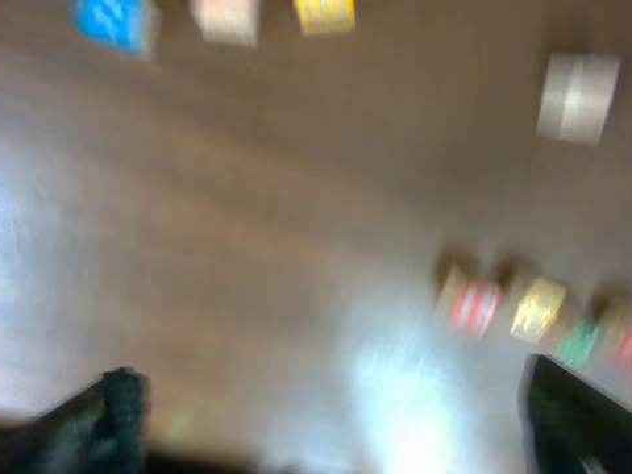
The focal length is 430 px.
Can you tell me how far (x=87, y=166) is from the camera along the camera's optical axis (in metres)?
0.295

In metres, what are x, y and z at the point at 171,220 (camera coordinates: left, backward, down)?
(0.105, -0.314, -0.012)

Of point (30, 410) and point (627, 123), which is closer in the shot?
point (627, 123)

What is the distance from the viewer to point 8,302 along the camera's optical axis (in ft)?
1.086

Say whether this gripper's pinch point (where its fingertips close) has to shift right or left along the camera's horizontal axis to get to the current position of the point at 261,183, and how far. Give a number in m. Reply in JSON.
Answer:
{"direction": "left", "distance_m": 0.039}

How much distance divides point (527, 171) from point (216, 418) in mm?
338

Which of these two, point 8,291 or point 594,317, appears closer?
point 8,291

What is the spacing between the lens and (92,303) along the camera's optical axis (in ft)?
1.105

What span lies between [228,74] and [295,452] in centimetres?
34.6

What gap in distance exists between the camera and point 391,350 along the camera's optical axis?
375 mm

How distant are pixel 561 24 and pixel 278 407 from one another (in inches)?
14.74

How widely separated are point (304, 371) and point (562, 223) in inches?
9.75

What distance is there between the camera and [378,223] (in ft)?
1.071

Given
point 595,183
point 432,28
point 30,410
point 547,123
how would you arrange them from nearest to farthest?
point 432,28, point 547,123, point 595,183, point 30,410

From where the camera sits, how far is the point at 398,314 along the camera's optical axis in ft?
1.181

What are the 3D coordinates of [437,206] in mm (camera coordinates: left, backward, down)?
(-93, -325, -24)

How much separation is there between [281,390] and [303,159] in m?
0.209

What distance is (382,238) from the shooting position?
13.06 inches

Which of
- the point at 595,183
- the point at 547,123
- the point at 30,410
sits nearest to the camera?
the point at 547,123

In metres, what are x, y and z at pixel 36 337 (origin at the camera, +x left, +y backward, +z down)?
(0.226, -0.345, 0.081)

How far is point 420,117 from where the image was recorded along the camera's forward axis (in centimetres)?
29.8

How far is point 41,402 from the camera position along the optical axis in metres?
0.370

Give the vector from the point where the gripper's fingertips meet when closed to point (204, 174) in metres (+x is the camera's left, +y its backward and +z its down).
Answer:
(0.078, -0.208, -0.078)

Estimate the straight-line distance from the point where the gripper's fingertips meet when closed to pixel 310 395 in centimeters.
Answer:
31.4

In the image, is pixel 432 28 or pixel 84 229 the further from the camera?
pixel 84 229

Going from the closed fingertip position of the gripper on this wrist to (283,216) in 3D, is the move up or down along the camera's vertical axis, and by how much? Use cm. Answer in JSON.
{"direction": "up", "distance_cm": 4.9}

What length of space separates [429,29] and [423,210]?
0.408ft
